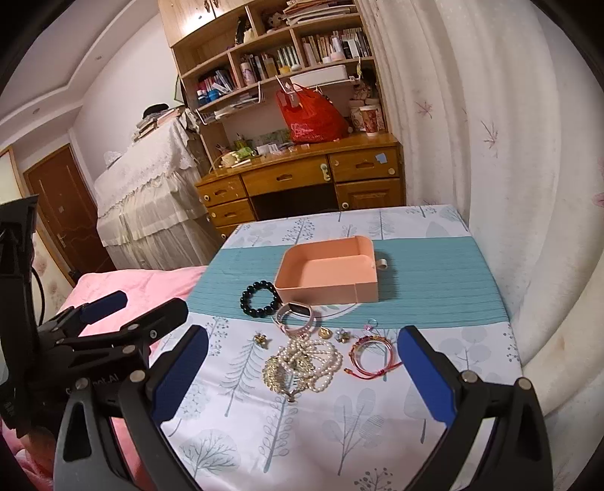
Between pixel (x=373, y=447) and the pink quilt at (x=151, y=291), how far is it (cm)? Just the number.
95
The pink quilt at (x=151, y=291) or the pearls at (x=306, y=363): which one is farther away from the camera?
pink quilt
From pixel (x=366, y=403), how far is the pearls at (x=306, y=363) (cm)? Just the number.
11
